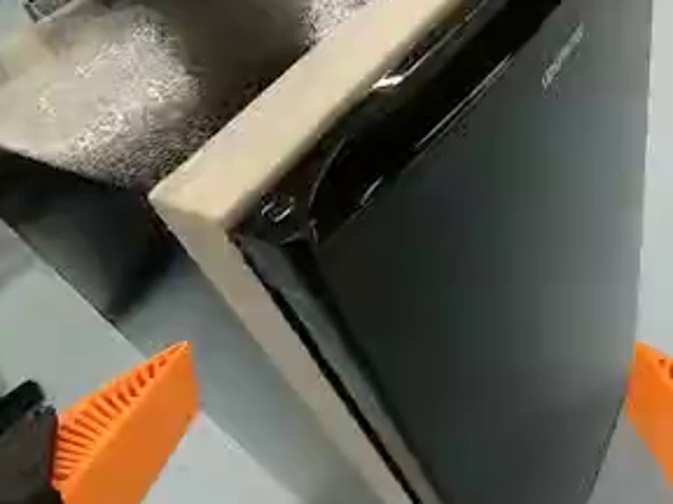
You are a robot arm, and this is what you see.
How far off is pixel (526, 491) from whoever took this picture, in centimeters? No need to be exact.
Around 51 centimeters
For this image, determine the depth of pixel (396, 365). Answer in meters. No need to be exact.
Around 0.27 meters
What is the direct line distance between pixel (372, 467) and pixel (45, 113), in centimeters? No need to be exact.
Around 31 centimeters
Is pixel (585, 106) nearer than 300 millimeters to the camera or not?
No
